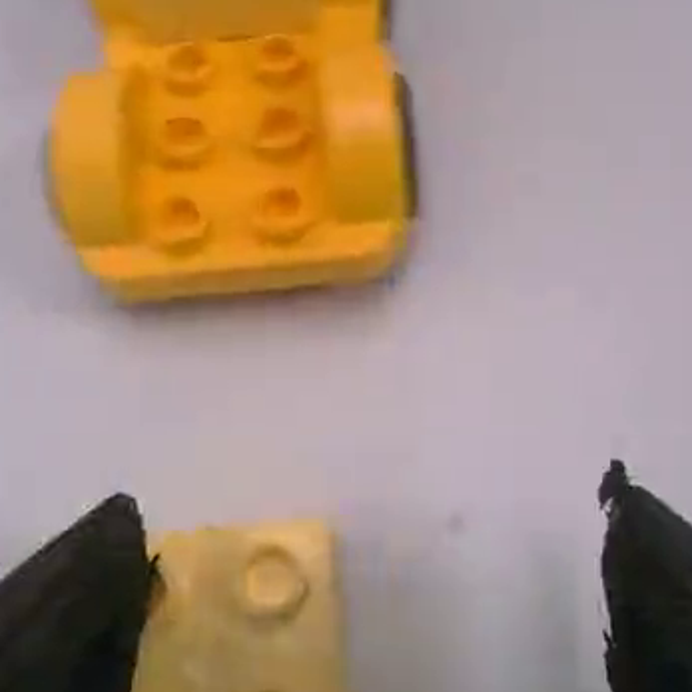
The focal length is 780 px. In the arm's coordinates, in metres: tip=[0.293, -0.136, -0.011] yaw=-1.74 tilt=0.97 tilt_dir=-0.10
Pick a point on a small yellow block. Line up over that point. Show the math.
Small yellow block: pixel (246, 613)
Where the gripper would land: (396, 564)
Offset right in the image ≈ -0.018 m
Offset up in the image ≈ -0.008 m
Image right, in the arm's axes = (cos(yaw), sin(yaw)) = (cos(-1.74), sin(-1.74)) = (-0.168, -0.986)
Image up, in the arm's axes = (-sin(yaw), cos(yaw)) = (0.986, -0.168)
Move = offset right * image right + offset up * image up = -0.018 * (-0.168, -0.986) + (-0.008) * (0.986, -0.168) = (-0.005, 0.019) m
Target = tip + move = (0.293, -0.136) + (-0.005, 0.019) = (0.288, -0.117) m
Length of the move = sqrt((-0.005)^2 + 0.019^2) = 0.01965 m
Lined up already (within 0.02 m)? 0.01965 < 0.02, so yes
